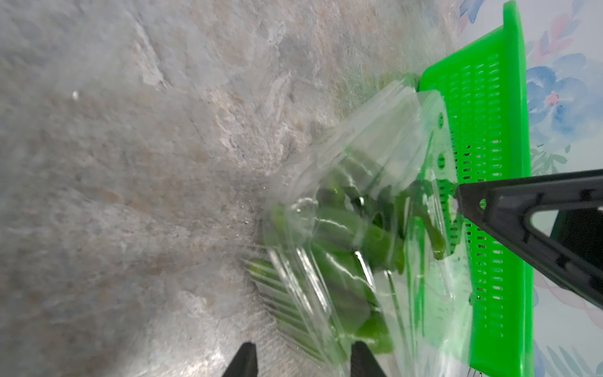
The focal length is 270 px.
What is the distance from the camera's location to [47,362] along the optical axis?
0.080 metres

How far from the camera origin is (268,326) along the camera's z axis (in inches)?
5.65

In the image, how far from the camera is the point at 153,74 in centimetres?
10.8

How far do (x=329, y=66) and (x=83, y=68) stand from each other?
147 millimetres

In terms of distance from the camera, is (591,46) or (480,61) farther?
(591,46)

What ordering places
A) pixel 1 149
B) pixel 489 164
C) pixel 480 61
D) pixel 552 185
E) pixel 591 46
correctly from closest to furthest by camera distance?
pixel 1 149 < pixel 552 185 < pixel 489 164 < pixel 480 61 < pixel 591 46

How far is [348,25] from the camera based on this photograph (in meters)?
0.222

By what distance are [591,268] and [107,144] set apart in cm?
18.2

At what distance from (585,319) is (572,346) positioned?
5.6 centimetres

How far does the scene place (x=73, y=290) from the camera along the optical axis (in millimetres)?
86

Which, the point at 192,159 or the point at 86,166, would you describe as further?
the point at 192,159

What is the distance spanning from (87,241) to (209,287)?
0.049 m

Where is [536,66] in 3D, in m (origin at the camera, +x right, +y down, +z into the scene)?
(0.444, -0.214, 0.518)

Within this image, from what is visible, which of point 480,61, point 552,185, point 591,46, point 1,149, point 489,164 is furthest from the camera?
point 591,46

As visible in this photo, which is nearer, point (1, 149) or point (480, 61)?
point (1, 149)

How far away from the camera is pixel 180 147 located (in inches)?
4.50

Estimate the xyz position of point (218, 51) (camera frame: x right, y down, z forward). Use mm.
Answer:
(-39, -60, 130)

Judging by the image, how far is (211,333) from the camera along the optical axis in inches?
4.69

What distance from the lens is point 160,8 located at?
0.367 ft

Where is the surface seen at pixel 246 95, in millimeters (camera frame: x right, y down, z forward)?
(-28, -44, 141)

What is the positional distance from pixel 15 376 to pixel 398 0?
1.240 feet

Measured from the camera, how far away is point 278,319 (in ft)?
0.469

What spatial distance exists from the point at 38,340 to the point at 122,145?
0.197 feet
